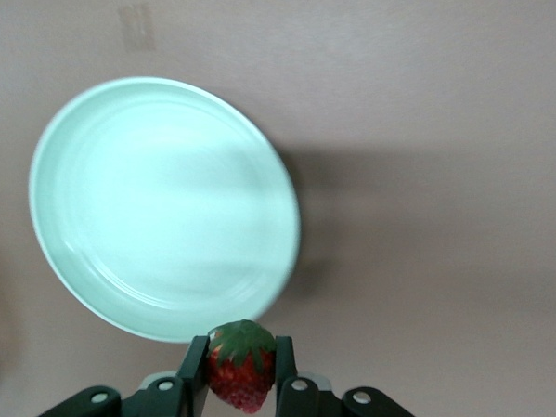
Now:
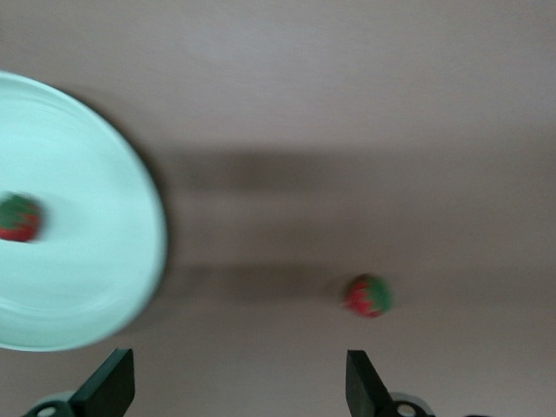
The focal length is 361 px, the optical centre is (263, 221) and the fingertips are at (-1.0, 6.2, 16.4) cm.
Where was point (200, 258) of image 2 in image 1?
[323, 256]
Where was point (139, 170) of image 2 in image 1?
[279, 169]
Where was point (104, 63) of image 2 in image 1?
[249, 66]
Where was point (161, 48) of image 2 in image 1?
[302, 48]
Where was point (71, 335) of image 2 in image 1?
[195, 328]
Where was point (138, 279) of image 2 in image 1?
[272, 274]
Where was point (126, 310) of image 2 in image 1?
[258, 304]
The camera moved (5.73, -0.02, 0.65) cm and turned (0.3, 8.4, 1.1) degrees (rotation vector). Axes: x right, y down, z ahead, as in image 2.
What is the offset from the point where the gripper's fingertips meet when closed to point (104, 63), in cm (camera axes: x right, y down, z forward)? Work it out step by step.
In image 1: (249, 66)
Lens distortion: small
Without the rotation = (249, 66) rotated by (-0.3, -8.4, -1.1) degrees = (192, 66)
Shift in x = 192 − 104 = 88 px
Pixels from centre = 192 − 263 = -71 px
Depth = (focal length × move right − pixels from centre × move ahead) ÷ shift = (361 × 5.73 − (-71) × 0.65) ÷ 88 = (2068.53 − (-46.15)) ÷ 88 = 2114.68 ÷ 88 = 24.0 cm
Right of the camera ≈ -10.8 cm
Down from the camera ≈ -10.6 cm
Offset = (right, down, depth) − fingertips = (-10.8, -10.6, 24.0) − (-1.0, 6.2, 16.4) = (-9.8, -16.8, 7.6) cm
Would the fingertips close on that exact spot? no
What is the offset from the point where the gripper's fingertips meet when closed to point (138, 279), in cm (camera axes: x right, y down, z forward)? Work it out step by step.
In image 1: (272, 274)
Lens distortion: small
Without the rotation = (272, 274) rotated by (-0.3, -8.4, -1.1) degrees = (220, 277)
Shift in x = 220 − 138 = 82 px
Pixels from centre = 220 − 263 = -43 px
Depth = (focal length × move right − pixels from centre × move ahead) ÷ shift = (361 × 5.73 − (-43) × 0.65) ÷ 82 = (2068.53 − (-27.95)) ÷ 82 = 2096.48 ÷ 82 = 25.6 cm
Right of the camera = (x − centre x) × depth ÷ focal length = (138 − 263) × 25.6 ÷ 361 = -8.9 cm
Down from the camera = (y − centre y) × depth ÷ focal length = (279 − 221) × 25.6 ÷ 361 = 4.1 cm
Offset = (right, down, depth) − fingertips = (-8.9, 4.1, 25.6) − (-1.0, 6.2, 16.4) = (-7.9, -2.1, 9.2) cm
Would the fingertips close on that exact spot? no
